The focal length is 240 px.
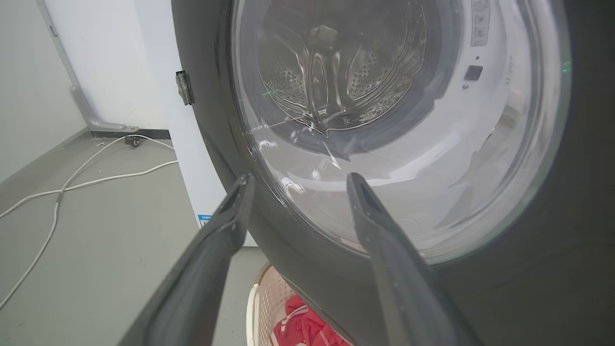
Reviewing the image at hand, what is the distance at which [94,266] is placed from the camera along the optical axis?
585mm

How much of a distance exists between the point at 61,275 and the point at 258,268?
0.499m

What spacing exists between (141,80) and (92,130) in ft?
1.224

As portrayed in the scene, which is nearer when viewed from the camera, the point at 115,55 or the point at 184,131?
the point at 184,131

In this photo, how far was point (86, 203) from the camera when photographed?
763 mm

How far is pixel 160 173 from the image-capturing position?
35.55 inches

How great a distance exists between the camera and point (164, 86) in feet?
1.215

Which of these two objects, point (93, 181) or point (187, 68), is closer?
point (187, 68)

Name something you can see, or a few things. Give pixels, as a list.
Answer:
- washing machine door (384, 144)

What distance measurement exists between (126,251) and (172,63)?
55.8 centimetres

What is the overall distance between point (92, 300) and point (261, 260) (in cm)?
39.4

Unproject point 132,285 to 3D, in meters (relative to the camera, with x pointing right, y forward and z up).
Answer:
(-0.417, 0.551, -0.291)

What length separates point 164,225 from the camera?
701 millimetres

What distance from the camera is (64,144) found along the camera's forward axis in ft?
3.116

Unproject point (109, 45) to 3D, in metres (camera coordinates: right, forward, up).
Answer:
(-0.752, 0.868, 0.457)

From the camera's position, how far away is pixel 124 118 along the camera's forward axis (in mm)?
1037

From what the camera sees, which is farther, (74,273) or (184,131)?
(74,273)

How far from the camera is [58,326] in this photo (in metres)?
0.465
